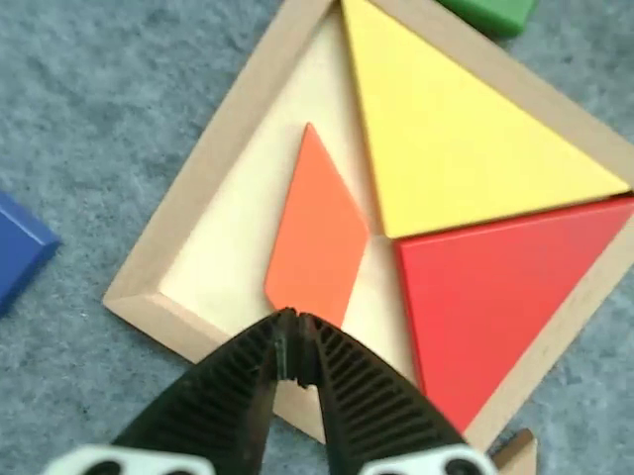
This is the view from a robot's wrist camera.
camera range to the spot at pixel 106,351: 141mm
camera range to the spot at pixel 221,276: 134mm
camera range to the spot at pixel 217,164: 130mm
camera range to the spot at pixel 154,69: 129mm
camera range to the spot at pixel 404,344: 136mm
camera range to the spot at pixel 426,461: 72mm
